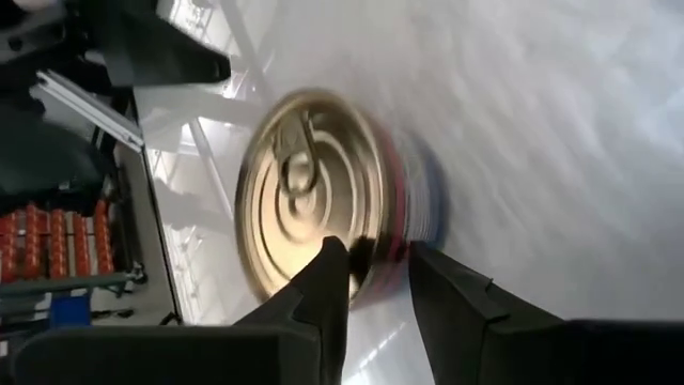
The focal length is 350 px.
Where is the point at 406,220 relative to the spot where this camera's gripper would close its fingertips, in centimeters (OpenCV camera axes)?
(1.0, -0.9, 0.8)

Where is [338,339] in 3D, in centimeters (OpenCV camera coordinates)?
(-0.2, 3.3, 7.9)

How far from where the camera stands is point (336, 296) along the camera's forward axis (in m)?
0.07

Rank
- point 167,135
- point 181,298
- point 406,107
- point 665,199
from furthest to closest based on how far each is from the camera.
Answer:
point 167,135, point 181,298, point 406,107, point 665,199

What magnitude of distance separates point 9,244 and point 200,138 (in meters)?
2.57

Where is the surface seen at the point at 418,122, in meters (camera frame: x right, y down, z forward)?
(0.030, -0.030, 0.145)

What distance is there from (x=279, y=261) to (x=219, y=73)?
0.298ft

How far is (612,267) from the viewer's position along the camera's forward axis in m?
0.10

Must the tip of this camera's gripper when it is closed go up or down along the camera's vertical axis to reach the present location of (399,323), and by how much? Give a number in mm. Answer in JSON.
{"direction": "down", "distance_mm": 36}

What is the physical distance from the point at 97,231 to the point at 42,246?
325 mm

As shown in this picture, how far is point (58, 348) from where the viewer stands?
35 millimetres

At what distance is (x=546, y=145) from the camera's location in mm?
110

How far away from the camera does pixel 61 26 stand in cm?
15.8

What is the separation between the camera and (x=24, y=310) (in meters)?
2.07

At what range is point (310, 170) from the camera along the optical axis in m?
0.13

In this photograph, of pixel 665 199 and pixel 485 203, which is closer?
pixel 665 199

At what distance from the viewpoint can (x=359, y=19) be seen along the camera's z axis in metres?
0.17

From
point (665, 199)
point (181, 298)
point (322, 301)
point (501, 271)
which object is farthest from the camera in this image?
point (181, 298)

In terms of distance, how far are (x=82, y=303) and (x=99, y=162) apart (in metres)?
2.78

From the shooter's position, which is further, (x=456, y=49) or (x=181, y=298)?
(x=181, y=298)

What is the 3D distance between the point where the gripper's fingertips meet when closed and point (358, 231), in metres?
0.01

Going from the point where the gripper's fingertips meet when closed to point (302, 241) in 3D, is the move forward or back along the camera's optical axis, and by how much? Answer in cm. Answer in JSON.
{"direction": "forward", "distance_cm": 2.1}

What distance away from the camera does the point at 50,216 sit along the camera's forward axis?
2.25 metres

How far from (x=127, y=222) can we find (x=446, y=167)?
305.1 cm

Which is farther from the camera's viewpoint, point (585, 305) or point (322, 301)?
point (585, 305)

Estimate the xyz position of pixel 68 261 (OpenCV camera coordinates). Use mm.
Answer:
(-1803, 437, 2210)

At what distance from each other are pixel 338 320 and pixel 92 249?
289.6 cm
